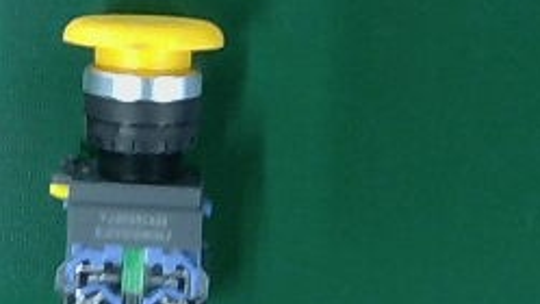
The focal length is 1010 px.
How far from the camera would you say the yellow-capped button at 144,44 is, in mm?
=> Maybe 245 mm.
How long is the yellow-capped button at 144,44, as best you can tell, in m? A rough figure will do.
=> It's 0.03 m long.
